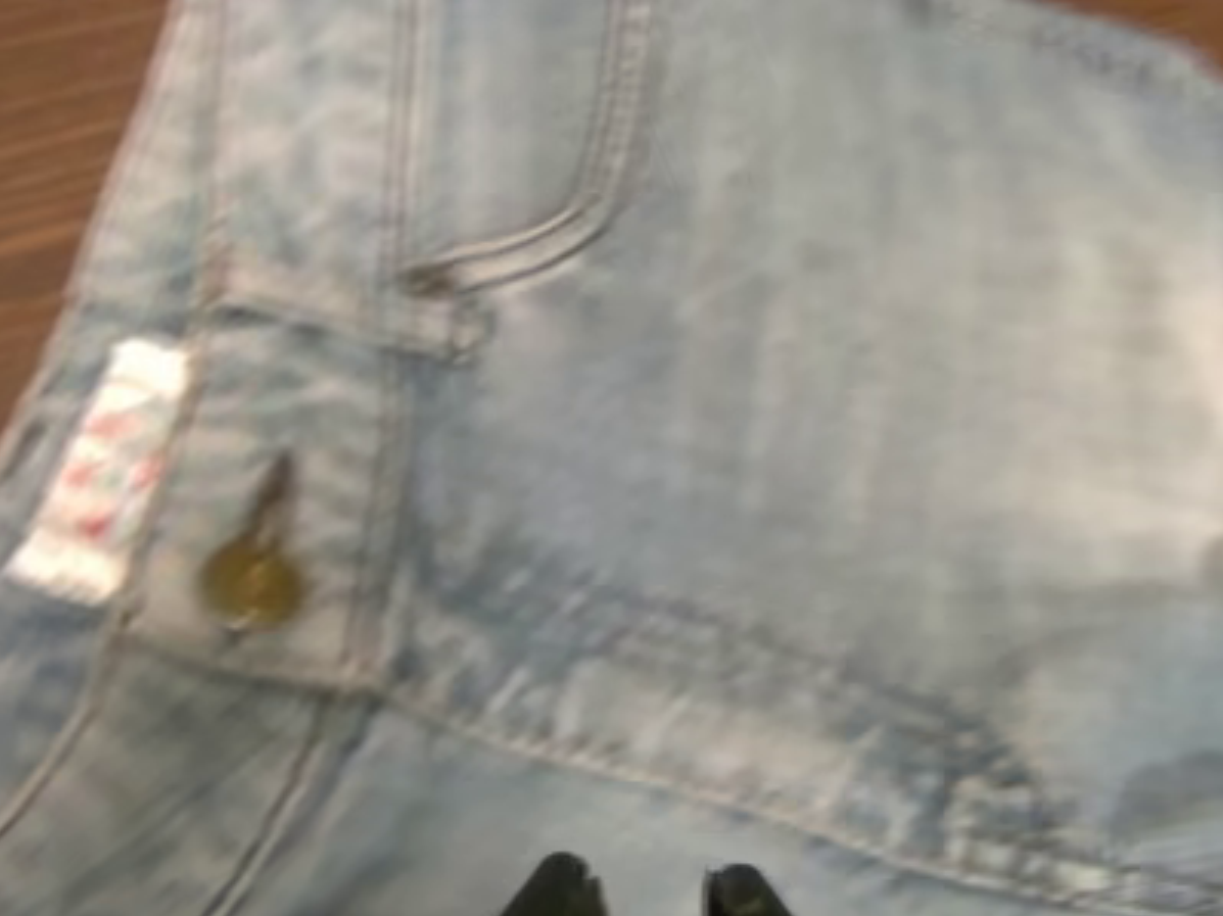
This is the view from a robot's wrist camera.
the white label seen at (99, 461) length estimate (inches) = 2
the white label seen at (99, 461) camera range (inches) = 7
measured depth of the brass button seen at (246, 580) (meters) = 0.19
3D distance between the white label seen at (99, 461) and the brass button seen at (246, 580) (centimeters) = 4
